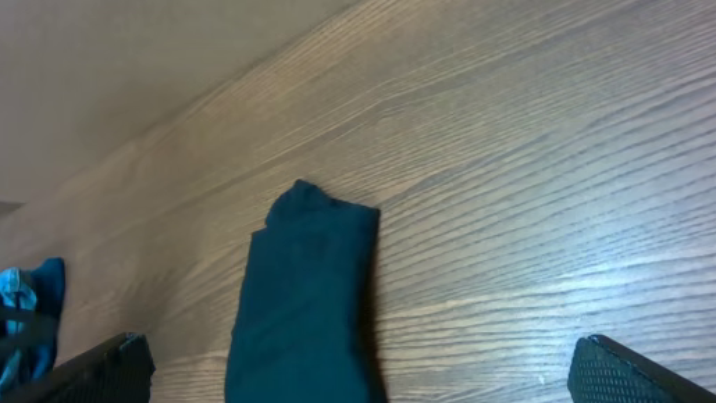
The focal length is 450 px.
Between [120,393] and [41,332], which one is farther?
[41,332]

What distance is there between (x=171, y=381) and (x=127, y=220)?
0.277 meters

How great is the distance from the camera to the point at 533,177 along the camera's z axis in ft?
1.255

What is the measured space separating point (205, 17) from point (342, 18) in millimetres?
169

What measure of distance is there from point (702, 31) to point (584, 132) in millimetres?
111

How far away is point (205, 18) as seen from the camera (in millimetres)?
549

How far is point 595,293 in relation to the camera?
13.26 inches

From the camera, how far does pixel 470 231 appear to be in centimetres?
40.1

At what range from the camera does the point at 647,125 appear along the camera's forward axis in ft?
1.129

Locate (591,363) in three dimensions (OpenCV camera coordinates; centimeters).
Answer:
(4.6, 3.2, 8.8)

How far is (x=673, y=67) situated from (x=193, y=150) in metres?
0.579

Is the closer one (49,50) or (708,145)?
(708,145)

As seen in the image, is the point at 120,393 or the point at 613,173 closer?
the point at 120,393

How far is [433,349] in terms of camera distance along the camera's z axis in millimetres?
394

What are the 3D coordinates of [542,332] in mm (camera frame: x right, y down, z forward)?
(144, 102, 350)

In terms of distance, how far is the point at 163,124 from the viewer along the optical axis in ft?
2.365

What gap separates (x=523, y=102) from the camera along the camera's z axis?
0.403 metres

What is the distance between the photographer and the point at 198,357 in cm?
55.0

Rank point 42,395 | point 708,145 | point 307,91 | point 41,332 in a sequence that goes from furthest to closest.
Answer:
point 307,91
point 41,332
point 708,145
point 42,395

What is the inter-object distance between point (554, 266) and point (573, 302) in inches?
1.20

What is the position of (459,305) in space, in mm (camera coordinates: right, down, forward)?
(88, 89, 391)

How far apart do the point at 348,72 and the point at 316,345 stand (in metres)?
0.306

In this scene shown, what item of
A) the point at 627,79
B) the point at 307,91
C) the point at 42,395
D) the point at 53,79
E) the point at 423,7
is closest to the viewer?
the point at 42,395
